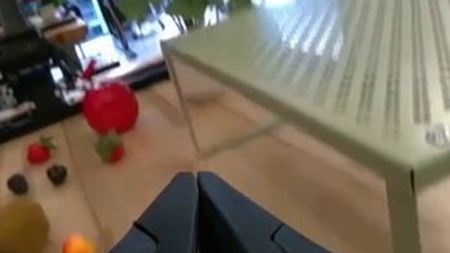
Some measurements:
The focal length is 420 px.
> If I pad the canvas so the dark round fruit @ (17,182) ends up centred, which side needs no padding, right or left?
Right.
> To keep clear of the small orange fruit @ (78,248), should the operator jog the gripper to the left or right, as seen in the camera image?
Right.
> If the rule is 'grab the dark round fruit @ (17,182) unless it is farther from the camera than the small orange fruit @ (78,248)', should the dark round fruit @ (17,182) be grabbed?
No.
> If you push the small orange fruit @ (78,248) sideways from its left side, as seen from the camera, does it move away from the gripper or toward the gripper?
Toward the gripper.
